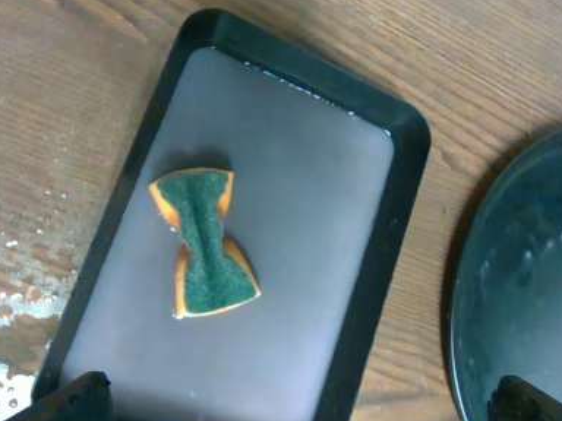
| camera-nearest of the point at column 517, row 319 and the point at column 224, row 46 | The point at column 224, row 46 |
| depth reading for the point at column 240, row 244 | 33.2 centimeters |
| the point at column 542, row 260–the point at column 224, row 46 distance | 31.8 centimeters |
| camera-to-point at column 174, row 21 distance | 34.0 centimeters |
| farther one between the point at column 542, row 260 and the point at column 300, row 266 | The point at column 542, row 260 |
